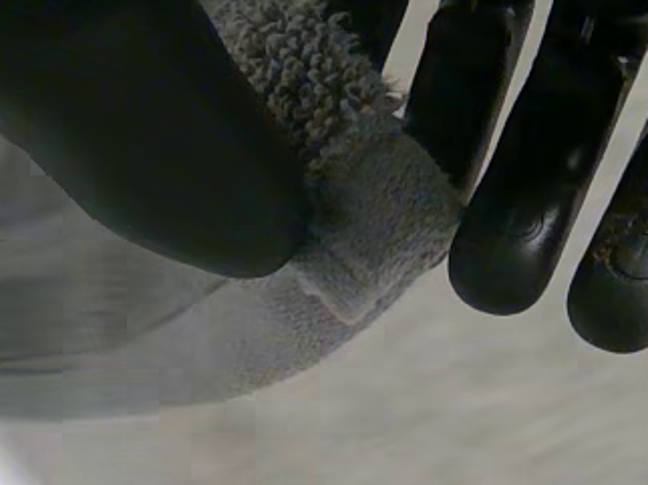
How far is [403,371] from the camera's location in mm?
575

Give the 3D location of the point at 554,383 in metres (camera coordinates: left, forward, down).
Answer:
(-0.169, 0.565, 0.103)

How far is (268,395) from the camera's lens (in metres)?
0.584

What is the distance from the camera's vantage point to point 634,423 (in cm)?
55.8

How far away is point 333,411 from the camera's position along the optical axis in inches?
22.80

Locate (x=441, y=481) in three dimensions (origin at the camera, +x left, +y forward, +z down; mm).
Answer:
(-87, 571, 177)

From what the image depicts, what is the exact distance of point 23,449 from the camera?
599 millimetres

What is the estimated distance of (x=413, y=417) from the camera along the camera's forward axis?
0.574 metres

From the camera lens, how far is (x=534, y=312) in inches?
22.34

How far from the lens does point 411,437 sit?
1.882 feet

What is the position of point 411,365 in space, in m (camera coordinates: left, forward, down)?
(-0.065, 0.575, 0.090)

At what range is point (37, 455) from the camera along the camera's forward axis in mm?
598
